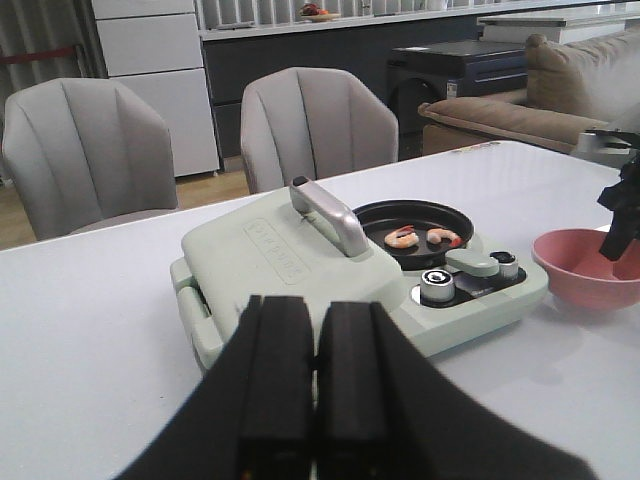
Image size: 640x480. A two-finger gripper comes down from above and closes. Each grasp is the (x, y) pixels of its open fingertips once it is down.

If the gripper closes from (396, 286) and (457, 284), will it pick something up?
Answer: No

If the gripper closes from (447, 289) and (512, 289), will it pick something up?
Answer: Yes

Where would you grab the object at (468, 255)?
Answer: [[445, 267], [502, 293]]

